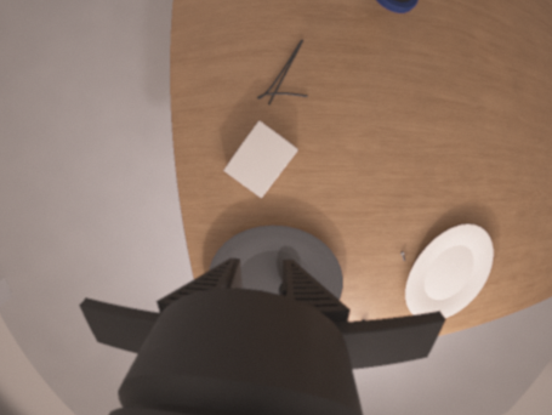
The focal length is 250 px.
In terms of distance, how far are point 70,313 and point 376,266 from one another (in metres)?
2.514

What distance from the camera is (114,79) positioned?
3.489 ft

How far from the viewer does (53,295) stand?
1563 millimetres

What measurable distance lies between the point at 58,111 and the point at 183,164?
153.0 cm

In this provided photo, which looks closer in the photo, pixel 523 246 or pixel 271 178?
pixel 271 178

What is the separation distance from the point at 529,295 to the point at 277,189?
88.5 cm

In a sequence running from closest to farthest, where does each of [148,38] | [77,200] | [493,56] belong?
1. [493,56]
2. [148,38]
3. [77,200]

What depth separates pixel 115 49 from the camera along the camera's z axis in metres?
1.011

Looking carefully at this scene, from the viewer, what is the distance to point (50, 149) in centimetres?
118.7

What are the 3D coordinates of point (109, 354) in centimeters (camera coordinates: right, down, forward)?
(-157.9, 137.8, 171.2)

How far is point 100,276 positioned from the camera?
143.1 cm

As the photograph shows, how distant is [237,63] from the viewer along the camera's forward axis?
0.369 meters

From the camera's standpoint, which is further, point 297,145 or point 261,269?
point 261,269

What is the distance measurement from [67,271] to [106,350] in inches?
33.90

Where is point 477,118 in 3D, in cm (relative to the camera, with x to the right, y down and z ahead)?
(40.0, -18.1, 36.4)

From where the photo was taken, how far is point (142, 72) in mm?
1054

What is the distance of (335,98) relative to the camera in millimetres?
379

